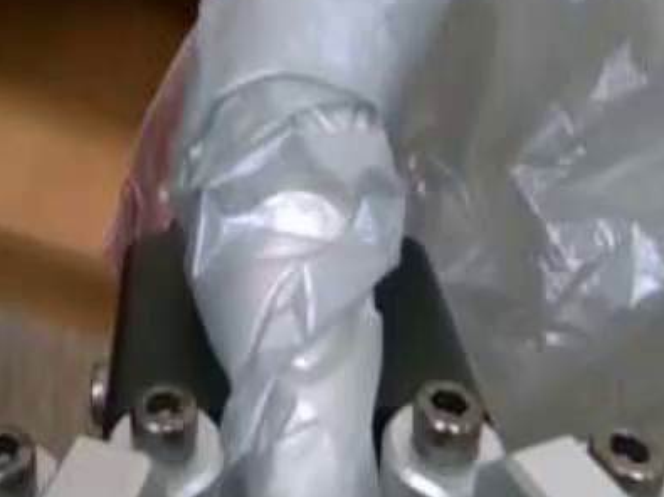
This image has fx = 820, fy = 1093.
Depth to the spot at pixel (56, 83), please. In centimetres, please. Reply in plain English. Seen from the camera, the spot at pixel (56, 83) lies at a depth of 49.4 centimetres.
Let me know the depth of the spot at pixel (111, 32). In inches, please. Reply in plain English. The depth of the spot at pixel (111, 32) is 21.2 inches.
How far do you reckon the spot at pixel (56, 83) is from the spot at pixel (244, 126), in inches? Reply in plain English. The 3D distance between the spot at pixel (56, 83) and the spot at pixel (244, 126) comes to 16.4 inches.
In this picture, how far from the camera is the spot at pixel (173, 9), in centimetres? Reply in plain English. Along the camera's viewing axis, the spot at pixel (173, 9) is 57.4 centimetres out.
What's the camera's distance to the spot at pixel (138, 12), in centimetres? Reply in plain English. From the lens, the spot at pixel (138, 12) is about 55.8 centimetres away.
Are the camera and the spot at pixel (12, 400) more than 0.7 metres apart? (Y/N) N
